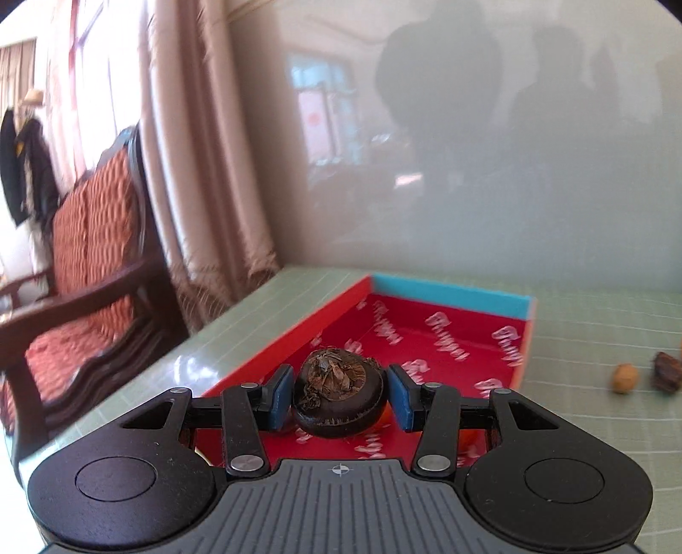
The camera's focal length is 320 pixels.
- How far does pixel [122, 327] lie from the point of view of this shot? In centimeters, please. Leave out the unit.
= 70.2
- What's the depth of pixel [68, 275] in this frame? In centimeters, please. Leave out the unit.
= 107.3
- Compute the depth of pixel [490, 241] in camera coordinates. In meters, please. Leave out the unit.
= 0.430
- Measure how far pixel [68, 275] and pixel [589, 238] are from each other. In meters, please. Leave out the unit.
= 1.776
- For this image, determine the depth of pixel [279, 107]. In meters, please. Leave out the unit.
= 0.495
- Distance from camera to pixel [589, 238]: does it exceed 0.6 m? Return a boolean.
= false
